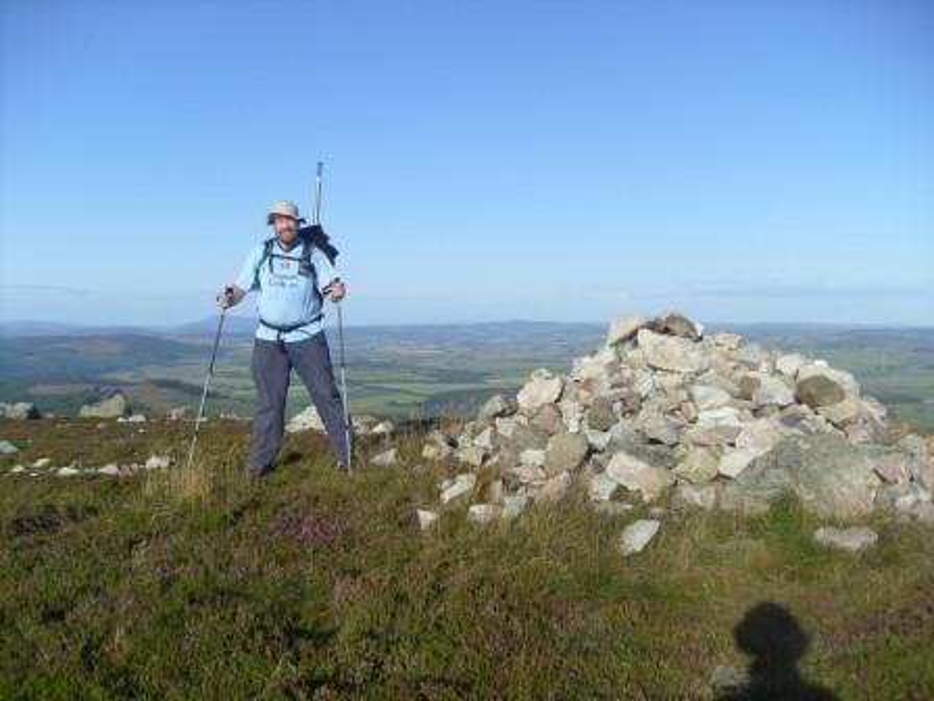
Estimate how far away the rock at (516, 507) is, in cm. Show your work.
Edges: (503, 503), (527, 503)
Physical span: about 28.2 cm
Span in the image = 527 - 503 = 24 px
Focal length: about 830 px
Distance from the camera = focal length * physical span / span in the image = 830 * 28.2 / 24 = 975.2 cm
